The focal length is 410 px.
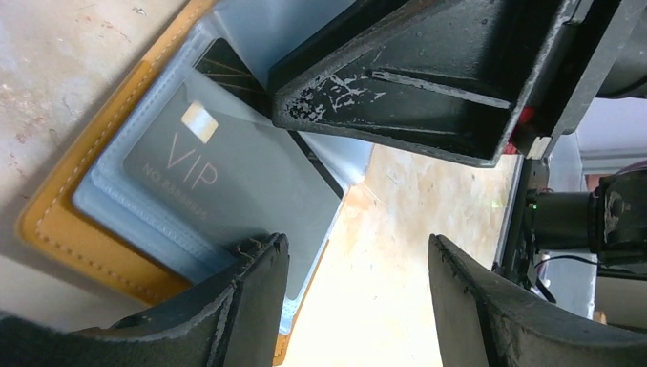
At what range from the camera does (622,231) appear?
0.331m

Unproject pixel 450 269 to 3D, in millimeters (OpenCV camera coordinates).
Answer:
(35, 23, 110)

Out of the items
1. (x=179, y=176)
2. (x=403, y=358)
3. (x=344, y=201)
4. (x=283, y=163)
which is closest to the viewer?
(x=179, y=176)

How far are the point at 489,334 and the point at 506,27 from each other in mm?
102

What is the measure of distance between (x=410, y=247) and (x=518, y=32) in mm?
148

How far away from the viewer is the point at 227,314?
0.282ft

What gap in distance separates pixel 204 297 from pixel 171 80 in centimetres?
7.0

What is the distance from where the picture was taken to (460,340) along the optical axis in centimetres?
9.8

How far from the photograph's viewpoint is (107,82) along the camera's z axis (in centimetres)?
12.0

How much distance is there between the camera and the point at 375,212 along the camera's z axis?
22.0cm

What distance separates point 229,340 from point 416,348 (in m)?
0.196

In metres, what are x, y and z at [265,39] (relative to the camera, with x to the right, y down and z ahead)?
(-0.021, -0.052, 0.153)

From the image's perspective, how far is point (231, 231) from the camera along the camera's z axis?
14.1 centimetres

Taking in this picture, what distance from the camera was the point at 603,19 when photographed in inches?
4.71

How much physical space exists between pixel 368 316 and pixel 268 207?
0.318 feet

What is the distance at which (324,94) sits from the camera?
137 mm

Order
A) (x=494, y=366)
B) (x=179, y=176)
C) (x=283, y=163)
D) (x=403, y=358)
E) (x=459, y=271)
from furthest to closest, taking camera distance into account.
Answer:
(x=403, y=358), (x=283, y=163), (x=179, y=176), (x=459, y=271), (x=494, y=366)

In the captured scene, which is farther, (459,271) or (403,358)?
(403,358)

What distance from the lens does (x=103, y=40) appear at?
0.120 meters

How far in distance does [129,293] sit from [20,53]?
67 millimetres

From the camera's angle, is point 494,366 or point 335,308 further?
point 335,308

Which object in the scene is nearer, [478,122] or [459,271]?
[459,271]

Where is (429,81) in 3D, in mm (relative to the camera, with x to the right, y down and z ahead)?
(35, -34, 135)
